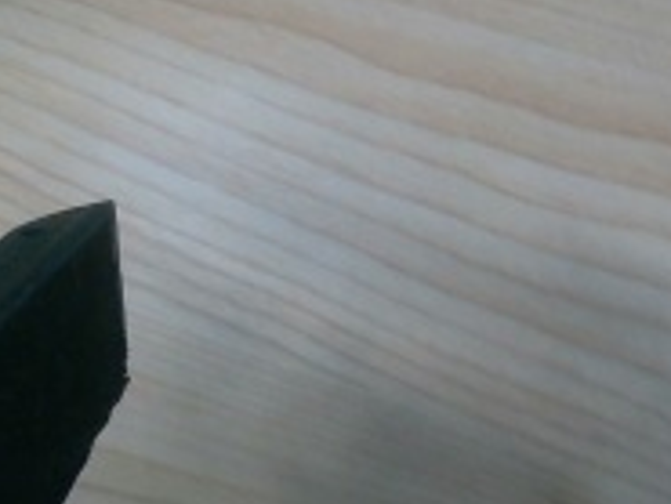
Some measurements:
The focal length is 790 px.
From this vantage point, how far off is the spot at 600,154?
15.6 cm
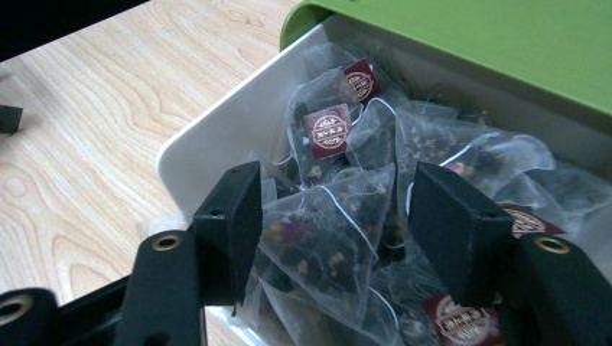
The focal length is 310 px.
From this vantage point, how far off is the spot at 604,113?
9.1 cm
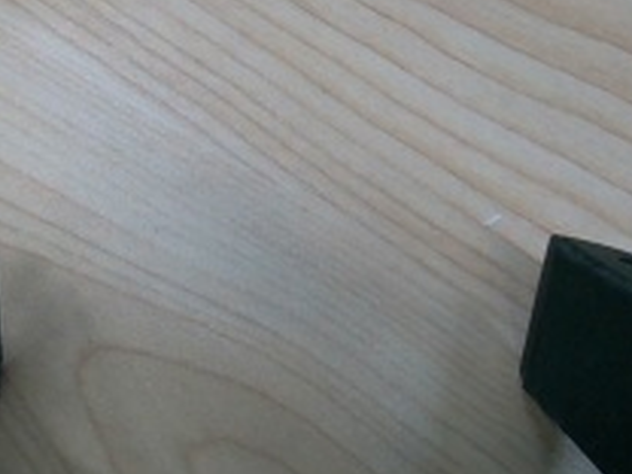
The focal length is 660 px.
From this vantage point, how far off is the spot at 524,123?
13.3 cm
